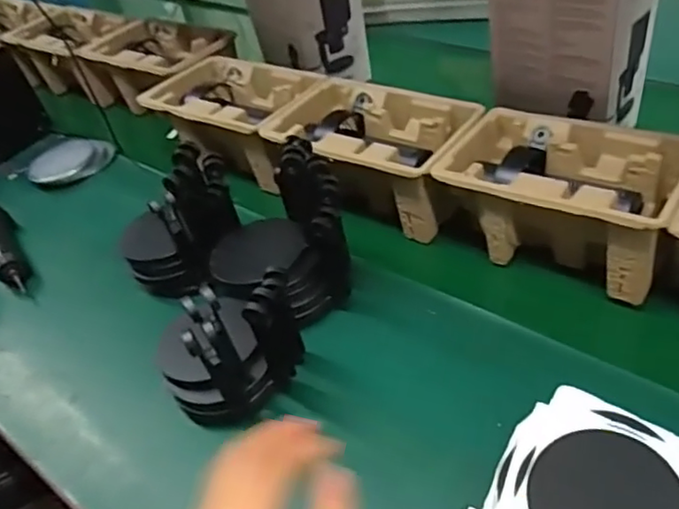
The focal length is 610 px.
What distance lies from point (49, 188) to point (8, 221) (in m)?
0.10

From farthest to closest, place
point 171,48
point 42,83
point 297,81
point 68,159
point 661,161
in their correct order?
point 42,83, point 171,48, point 68,159, point 297,81, point 661,161

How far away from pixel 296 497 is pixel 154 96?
0.64 meters

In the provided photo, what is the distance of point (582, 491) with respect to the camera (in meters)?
0.38

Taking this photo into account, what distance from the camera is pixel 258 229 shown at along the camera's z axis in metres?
0.66

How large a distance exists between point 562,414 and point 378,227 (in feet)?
1.23

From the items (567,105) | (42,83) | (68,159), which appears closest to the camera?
(567,105)

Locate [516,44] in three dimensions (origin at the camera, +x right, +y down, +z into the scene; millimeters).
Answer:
(207, -245, 701)

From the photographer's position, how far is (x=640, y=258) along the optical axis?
0.52 meters

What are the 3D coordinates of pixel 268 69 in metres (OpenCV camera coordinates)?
(-0.094, -0.251, 0.846)

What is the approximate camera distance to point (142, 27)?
41.25 inches

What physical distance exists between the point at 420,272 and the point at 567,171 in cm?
21.8

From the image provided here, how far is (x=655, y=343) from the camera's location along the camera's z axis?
1.831ft

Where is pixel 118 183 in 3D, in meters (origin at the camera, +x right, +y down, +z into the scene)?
(-0.317, -0.102, 0.921)

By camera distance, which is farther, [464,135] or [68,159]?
[68,159]

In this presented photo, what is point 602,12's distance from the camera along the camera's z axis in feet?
2.03

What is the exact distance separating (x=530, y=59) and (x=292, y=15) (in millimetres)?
373

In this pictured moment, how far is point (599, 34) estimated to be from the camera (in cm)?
63.2

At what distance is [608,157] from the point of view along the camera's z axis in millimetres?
600

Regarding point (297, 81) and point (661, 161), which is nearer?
point (661, 161)

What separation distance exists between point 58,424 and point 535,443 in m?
0.43

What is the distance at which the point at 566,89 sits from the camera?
0.70 meters

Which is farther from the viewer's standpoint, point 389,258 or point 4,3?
point 4,3
